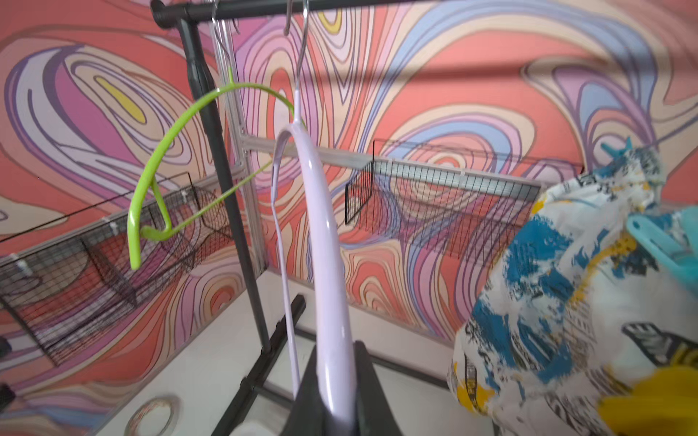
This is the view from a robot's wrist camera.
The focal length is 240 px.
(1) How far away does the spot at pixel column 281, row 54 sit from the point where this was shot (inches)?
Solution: About 23.6 in
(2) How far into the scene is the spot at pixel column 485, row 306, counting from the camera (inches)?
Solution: About 14.2 in
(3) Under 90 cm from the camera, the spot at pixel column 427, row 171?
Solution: Yes
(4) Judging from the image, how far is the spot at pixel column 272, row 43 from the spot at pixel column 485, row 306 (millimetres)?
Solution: About 686 mm
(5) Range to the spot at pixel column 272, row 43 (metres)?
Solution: About 0.598 m
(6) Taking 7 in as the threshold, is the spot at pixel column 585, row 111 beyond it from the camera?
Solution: Yes
